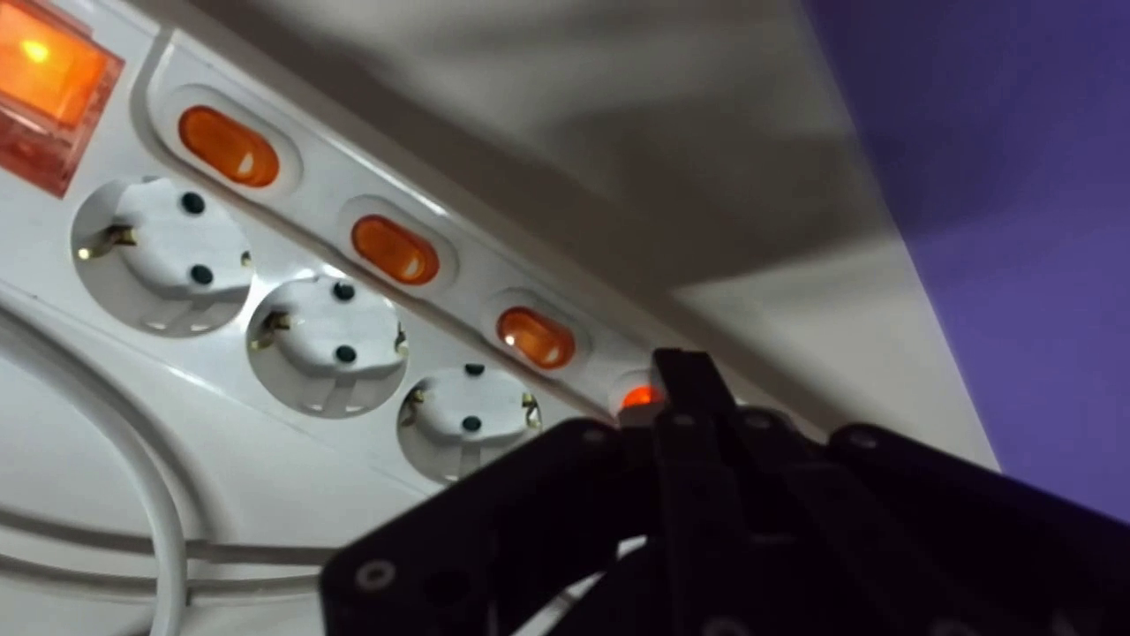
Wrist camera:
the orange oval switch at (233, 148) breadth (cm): 1.2
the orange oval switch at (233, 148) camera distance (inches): 5.7
